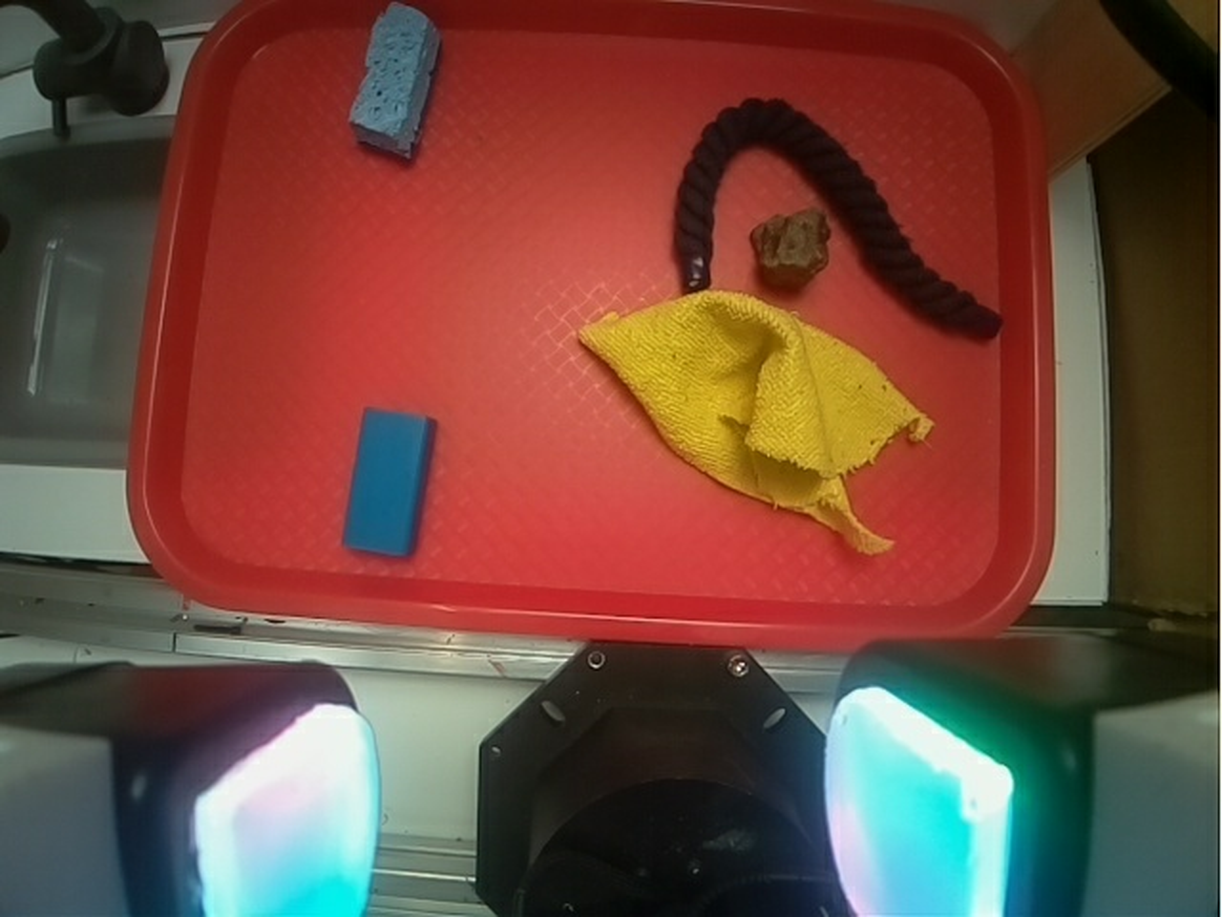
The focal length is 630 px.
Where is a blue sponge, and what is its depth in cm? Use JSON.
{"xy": [396, 79], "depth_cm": 27.5}
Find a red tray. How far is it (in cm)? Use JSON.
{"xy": [575, 602], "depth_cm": 27.2}
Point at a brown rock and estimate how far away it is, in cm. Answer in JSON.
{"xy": [789, 245], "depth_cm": 26.6}
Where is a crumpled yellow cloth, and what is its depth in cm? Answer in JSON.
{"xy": [766, 407], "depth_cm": 25.6}
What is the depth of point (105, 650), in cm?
28.3
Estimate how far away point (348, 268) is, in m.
0.291
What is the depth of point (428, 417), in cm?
27.3
